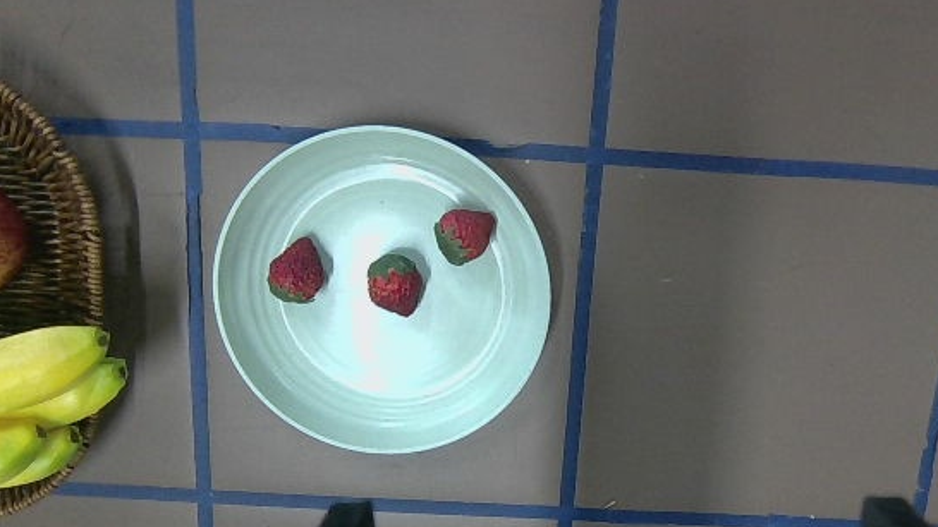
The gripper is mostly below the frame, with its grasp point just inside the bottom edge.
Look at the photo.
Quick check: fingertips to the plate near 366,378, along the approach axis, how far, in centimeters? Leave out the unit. 32.8
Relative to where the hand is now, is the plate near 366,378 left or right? left
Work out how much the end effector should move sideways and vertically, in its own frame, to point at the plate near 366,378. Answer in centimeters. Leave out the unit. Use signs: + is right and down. (-13.7, 6.7)
